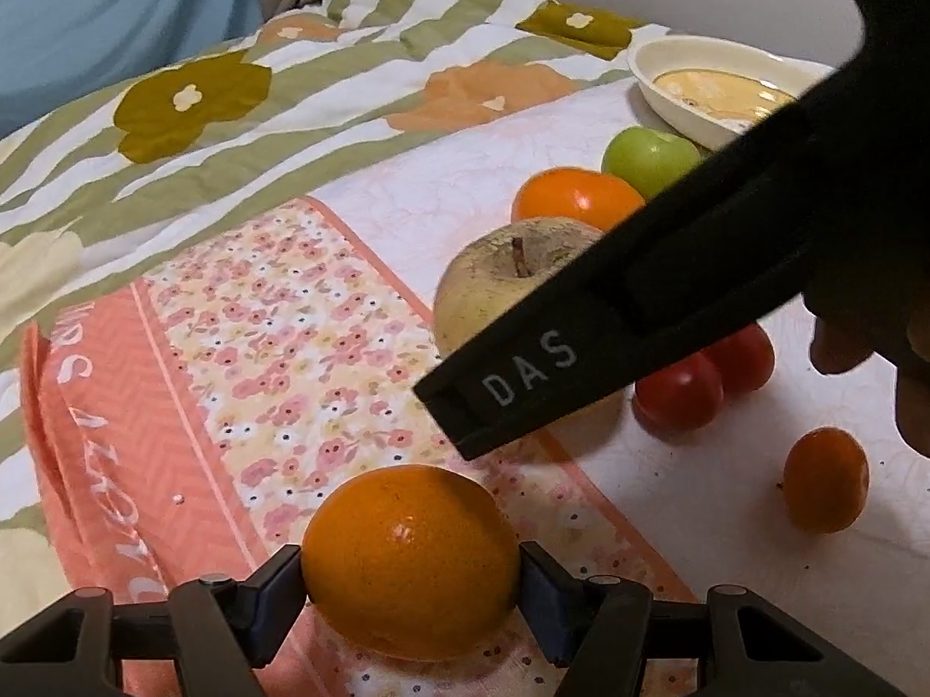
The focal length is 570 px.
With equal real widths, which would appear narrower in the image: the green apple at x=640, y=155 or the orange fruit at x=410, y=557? the green apple
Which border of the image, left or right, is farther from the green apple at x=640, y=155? left
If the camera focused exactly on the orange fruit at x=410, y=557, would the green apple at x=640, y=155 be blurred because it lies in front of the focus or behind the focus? behind the focus
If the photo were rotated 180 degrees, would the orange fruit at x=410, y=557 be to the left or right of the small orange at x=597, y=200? right
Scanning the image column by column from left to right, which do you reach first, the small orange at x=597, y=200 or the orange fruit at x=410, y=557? the orange fruit
